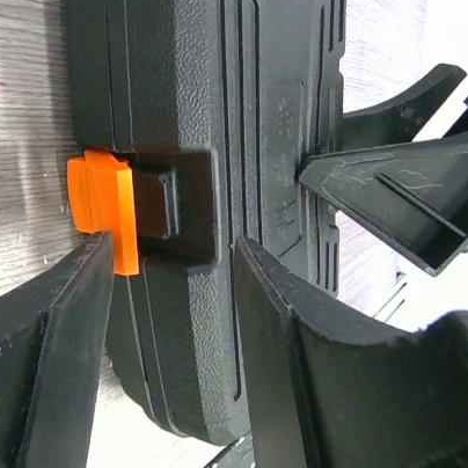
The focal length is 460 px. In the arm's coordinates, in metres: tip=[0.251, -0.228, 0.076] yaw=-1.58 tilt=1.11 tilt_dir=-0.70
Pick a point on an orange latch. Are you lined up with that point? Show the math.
Orange latch: at (100, 178)
Going straight down, the gripper lands at: (130, 235)
Gap right in the picture ≈ -0.007 m
Gap up in the picture ≈ 0.020 m
Picture right, in the arm's axes = (cos(yaw), sin(yaw)) = (cos(-1.58), sin(-1.58)) = (-0.009, -1.000)
Picture up, in the arm's axes = (-sin(yaw), cos(yaw)) = (1.000, -0.009)
Move = gap right × picture right + gap up × picture up = -0.007 × (-0.009, -1.000) + 0.020 × (1.000, -0.009) = (0.020, 0.007) m
Goal = tip + move = (0.251, -0.228) + (0.020, 0.007) = (0.271, -0.221) m
Length of the move = √(0.020² + 0.007²) = 0.021 m
Lined up (within 0.02 m)? 0.021 ≥ 0.02, so no
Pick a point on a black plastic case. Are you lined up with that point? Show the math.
Black plastic case: at (205, 19)
Going straight down, the gripper lands at: (130, 235)
Gap right in the picture ≈ 0.009 m
Gap up in the picture ≈ 0.072 m
Picture right, in the arm's axes = (cos(yaw), sin(yaw)) = (cos(-1.58), sin(-1.58)) = (-0.009, -1.000)
Picture up, in the arm's axes = (-sin(yaw), cos(yaw)) = (1.000, -0.009)
Move = gap right × picture right + gap up × picture up = 0.009 × (-0.009, -1.000) + 0.072 × (1.000, -0.009) = (0.072, -0.010) m
Goal = tip + move = (0.251, -0.228) + (0.072, -0.010) = (0.323, -0.238) m
Length of the move = √(0.072² + (-0.010)²) = 0.073 m
Lined up (within 0.02 m)? 0.073 ≥ 0.02, so no
